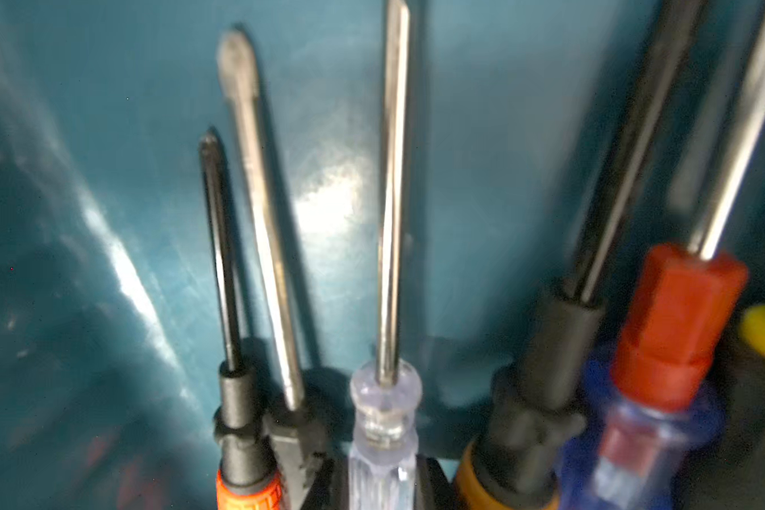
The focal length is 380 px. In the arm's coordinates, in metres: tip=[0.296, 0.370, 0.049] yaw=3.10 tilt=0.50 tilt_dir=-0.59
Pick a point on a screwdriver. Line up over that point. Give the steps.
Screwdriver: pixel (381, 493)
Where the gripper would land: (386, 478)
Offset right in the picture ~ 0.001 m
Offset up in the picture ~ -0.001 m
Picture right, in the arm's axes = (cos(yaw), sin(yaw)) = (cos(3.10), sin(3.10)) = (-0.999, 0.042)
Picture up, in the arm's axes = (-sin(yaw), cos(yaw)) = (-0.042, -0.999)
Move = offset right * picture right + offset up * picture up = 0.001 * (-0.999, 0.042) + (-0.001) * (-0.042, -0.999) = (-0.001, 0.001) m
Target = tip + move = (0.296, 0.370) + (-0.001, 0.001) = (0.295, 0.371) m
Distance to move = sqrt((-0.001)**2 + 0.001**2) = 0.001 m
Already lined up (within 0.02 m)? 0.001 < 0.02, so yes
